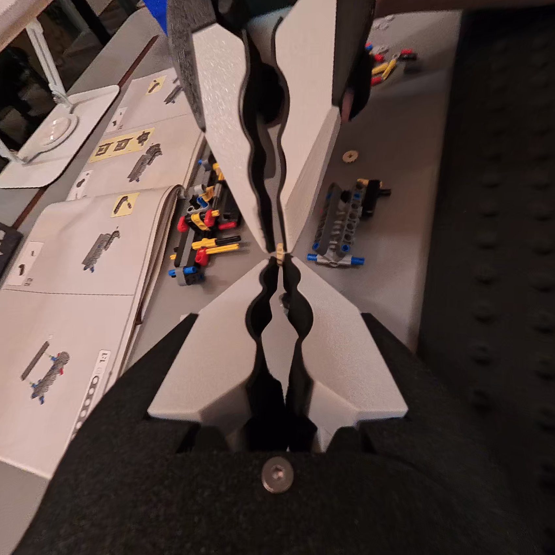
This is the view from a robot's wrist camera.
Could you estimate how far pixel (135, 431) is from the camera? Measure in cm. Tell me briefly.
The camera sees pixel (135, 431) at a depth of 5.9 centimetres.
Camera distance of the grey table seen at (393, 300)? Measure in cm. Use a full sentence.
The grey table seen at (393, 300) lies at roughly 16.9 centimetres from the camera.
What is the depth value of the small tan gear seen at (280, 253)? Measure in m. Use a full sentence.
The estimated depth of the small tan gear seen at (280, 253) from the camera is 0.137 metres.
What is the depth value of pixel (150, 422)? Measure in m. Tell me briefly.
Looking through the camera, pixel (150, 422) is about 0.061 metres away.
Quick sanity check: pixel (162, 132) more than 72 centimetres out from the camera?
no
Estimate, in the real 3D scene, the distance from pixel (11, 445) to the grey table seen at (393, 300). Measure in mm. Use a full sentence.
Between pixel (11, 445) and the grey table seen at (393, 300), the distance is 315 millimetres.
